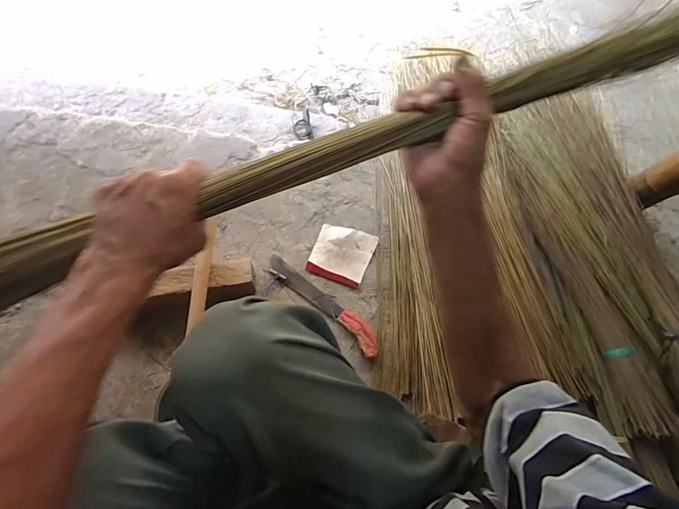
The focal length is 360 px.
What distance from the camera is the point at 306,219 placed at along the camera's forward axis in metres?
0.86

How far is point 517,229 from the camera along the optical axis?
84.7 cm

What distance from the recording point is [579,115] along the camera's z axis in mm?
904

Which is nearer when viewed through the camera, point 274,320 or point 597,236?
point 274,320

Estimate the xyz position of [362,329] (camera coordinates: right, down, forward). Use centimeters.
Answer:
(4.8, 15.9, 76.6)

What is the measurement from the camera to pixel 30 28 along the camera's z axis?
159.0 centimetres

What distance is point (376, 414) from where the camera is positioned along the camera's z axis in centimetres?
36.8

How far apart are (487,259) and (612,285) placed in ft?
1.93

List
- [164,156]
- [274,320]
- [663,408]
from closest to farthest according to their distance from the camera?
1. [274,320]
2. [663,408]
3. [164,156]

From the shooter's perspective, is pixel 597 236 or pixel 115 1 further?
pixel 115 1

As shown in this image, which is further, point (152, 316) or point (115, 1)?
point (115, 1)

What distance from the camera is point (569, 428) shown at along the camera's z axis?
296 millimetres

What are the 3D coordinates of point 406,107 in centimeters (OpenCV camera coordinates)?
(6.5, -14.4, 35.5)

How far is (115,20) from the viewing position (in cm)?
166.7

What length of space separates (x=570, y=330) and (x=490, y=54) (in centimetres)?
81.5

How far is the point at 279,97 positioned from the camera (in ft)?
4.45

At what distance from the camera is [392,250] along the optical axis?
84.3cm

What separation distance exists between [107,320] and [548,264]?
875mm

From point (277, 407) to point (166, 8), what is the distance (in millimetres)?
2101

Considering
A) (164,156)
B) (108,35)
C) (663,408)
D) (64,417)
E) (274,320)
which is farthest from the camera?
(108,35)

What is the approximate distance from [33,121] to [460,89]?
3.494 ft

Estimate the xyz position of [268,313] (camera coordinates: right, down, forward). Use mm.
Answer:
(-63, 53, 323)

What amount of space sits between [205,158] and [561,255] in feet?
2.88
